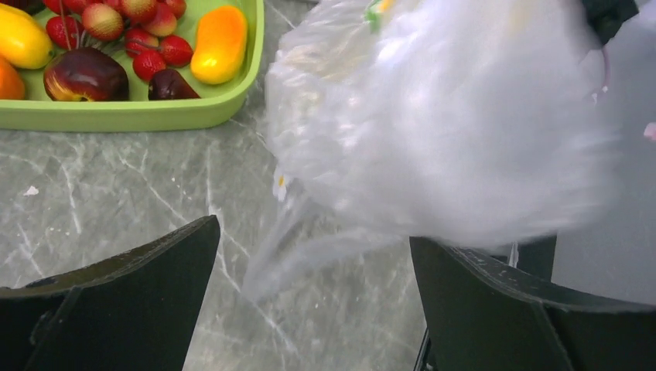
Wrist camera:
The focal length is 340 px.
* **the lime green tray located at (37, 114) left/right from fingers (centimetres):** left 26.4
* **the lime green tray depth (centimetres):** 30.6
